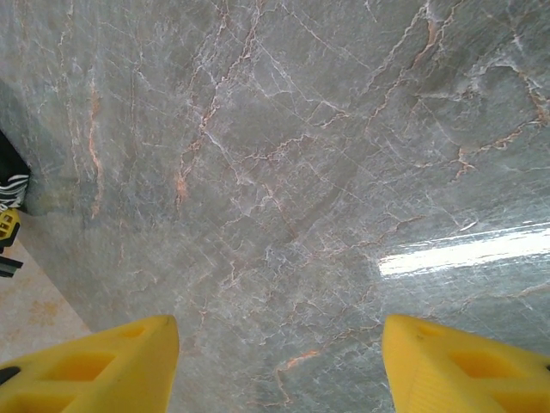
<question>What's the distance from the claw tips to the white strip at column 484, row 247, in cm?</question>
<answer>approx. 11.3 cm</answer>
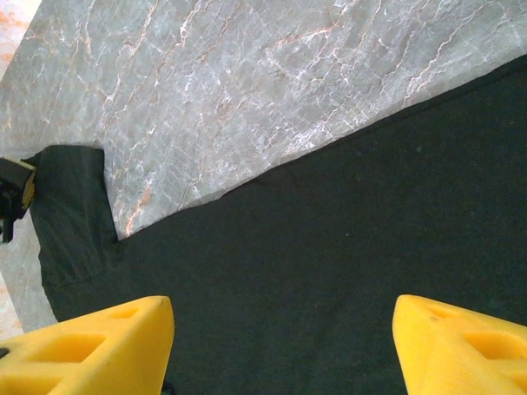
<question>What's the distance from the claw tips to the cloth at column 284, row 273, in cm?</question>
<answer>approx. 16.2 cm</answer>
